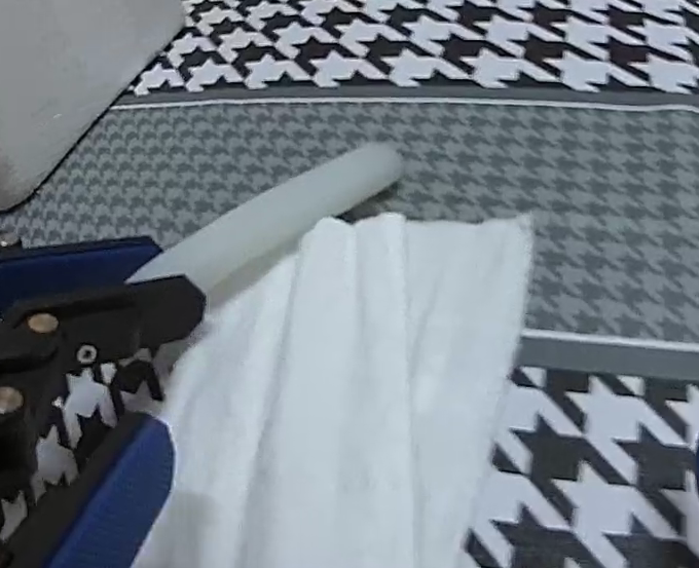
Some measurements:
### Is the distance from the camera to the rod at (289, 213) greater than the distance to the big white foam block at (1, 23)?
no

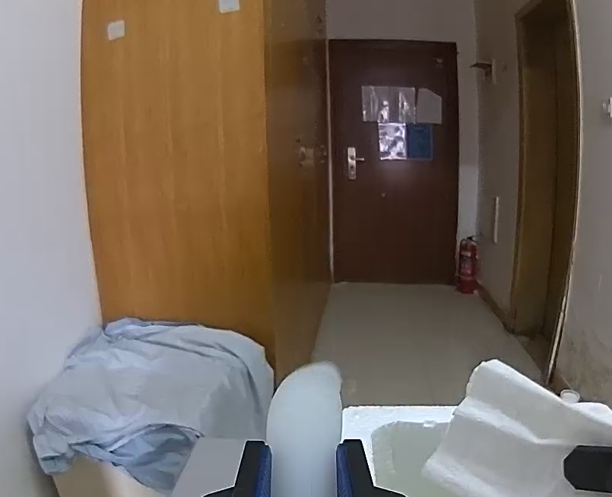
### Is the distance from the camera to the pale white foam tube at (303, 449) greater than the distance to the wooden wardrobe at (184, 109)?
no

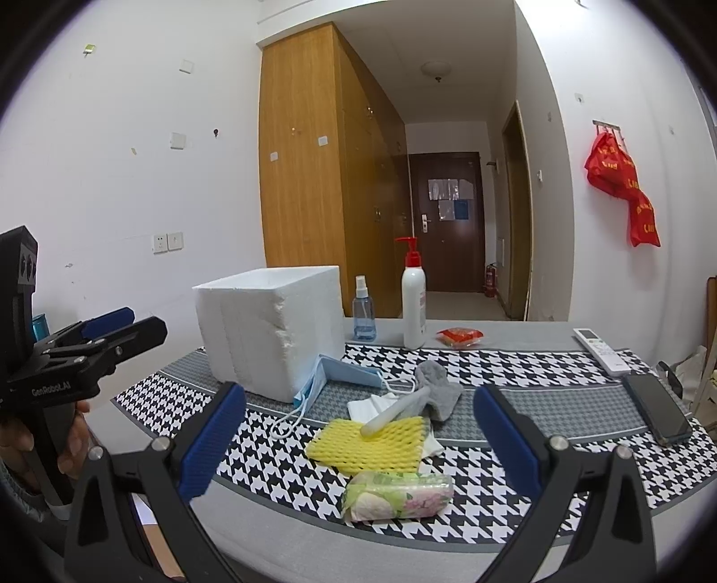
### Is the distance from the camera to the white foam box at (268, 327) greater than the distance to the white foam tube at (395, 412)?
yes

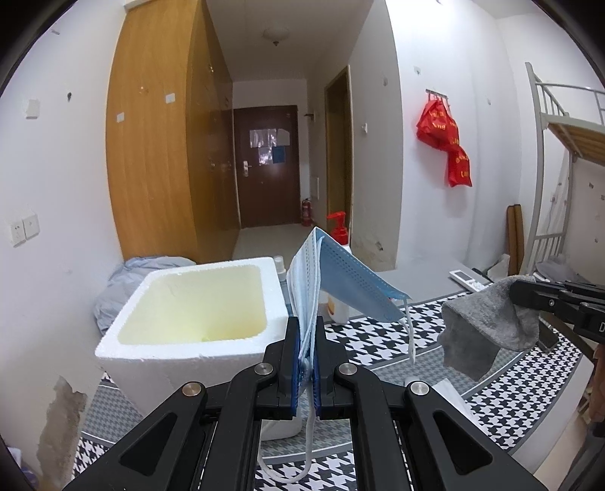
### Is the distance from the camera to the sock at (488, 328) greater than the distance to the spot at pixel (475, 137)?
no

